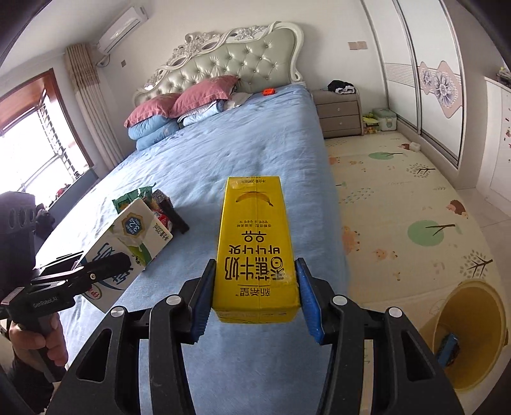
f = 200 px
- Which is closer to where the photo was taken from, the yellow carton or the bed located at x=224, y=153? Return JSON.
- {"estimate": "yellow carton"}
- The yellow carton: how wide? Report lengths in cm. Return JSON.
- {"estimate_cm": 4.6}
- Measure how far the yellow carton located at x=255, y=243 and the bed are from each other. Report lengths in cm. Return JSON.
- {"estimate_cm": 47.7}
